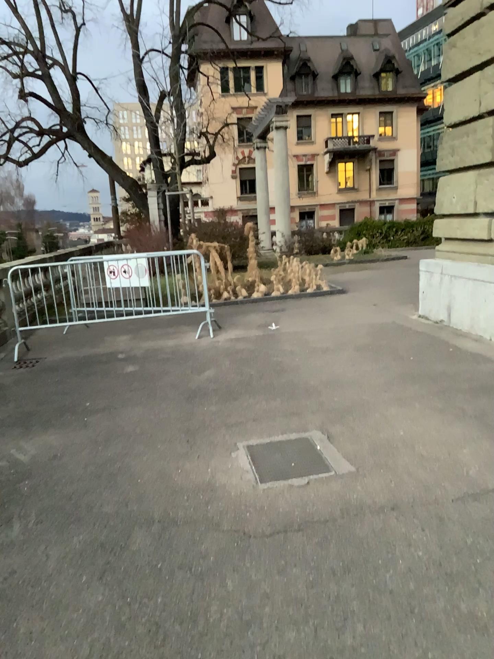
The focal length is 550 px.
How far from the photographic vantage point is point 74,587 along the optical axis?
2.28 metres

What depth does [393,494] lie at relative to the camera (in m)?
2.77

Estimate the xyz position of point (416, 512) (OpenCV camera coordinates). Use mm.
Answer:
(808, 898, 2584)

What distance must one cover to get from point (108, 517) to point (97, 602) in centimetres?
67

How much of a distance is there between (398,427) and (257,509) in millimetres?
1301

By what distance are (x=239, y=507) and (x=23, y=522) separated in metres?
1.14

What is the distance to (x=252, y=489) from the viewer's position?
9.73ft

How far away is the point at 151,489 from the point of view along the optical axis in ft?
10.1

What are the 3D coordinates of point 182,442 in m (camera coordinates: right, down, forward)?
(-0.43, 0.82, 3.70)

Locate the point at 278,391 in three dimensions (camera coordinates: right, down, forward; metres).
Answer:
(0.27, 0.58, 4.61)

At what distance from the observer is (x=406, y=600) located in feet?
6.64

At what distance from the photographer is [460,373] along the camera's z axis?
4.62m

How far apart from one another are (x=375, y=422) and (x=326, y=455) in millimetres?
612

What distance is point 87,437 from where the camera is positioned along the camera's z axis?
3.94m

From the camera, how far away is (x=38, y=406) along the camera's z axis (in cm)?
477

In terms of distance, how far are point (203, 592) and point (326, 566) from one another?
514 millimetres

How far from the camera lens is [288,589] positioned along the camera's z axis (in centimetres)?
213
